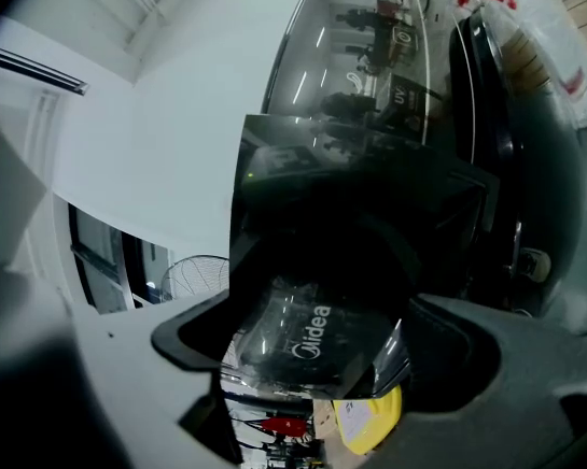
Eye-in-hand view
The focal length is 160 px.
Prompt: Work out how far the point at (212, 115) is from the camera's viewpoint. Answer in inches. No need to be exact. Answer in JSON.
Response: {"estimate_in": 31}

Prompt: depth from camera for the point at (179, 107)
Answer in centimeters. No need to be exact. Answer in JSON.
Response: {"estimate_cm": 77}

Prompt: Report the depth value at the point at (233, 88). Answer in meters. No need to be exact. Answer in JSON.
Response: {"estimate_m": 0.73}

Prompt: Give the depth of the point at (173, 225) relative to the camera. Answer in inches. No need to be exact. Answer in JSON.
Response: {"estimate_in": 38}

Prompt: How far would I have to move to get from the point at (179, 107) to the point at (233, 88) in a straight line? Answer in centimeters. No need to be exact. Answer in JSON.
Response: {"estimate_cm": 39}

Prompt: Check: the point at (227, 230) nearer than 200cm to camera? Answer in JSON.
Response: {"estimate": true}

